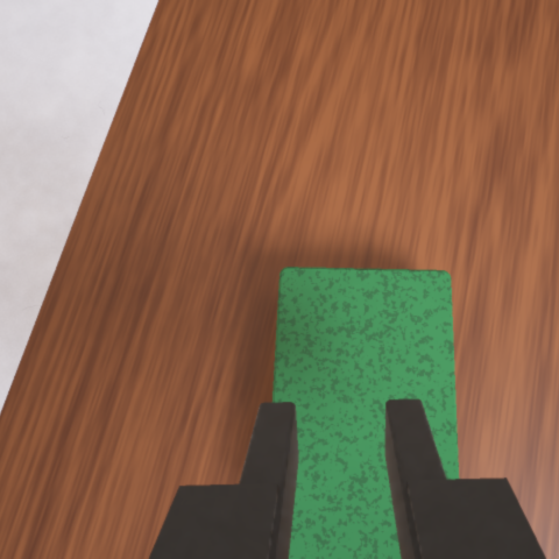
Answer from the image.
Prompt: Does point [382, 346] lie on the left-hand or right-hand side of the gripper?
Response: I'm going with right.

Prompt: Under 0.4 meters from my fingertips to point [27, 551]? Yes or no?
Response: yes

